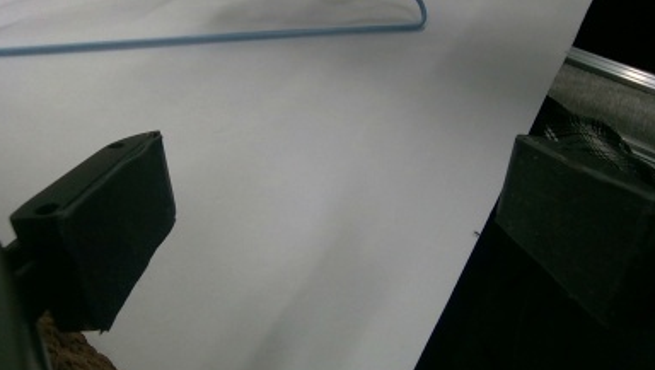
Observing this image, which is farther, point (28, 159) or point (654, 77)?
point (654, 77)

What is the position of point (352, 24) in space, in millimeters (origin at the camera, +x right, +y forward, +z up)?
(20, 294, 128)

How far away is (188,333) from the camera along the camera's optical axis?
148 millimetres

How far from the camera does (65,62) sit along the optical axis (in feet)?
0.790

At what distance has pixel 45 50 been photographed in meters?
0.246

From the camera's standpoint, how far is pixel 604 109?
42.86 inches

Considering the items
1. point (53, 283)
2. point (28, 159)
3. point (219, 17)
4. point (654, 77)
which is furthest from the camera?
point (654, 77)

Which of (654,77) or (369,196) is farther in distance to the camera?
(654,77)

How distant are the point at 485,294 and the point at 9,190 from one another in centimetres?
24.8

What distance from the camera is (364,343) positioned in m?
0.153

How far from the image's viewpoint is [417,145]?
22.2 cm

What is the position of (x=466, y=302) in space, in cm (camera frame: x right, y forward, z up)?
(6.7, 18.1, -5.7)

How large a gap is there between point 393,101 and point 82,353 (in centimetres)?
20.9

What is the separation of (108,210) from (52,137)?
0.180 m

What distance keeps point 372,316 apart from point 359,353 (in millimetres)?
17

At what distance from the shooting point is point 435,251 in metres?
0.182

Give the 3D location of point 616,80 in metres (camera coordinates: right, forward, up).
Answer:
(0.876, 1.143, 0.316)

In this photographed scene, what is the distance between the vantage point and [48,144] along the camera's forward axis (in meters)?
0.200

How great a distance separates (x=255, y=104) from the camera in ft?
0.760

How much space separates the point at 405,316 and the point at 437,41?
0.218 metres

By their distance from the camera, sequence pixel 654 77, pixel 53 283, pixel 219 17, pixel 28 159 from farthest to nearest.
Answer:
1. pixel 654 77
2. pixel 219 17
3. pixel 28 159
4. pixel 53 283

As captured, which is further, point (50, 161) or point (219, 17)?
point (219, 17)

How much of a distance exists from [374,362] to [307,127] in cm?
13.4
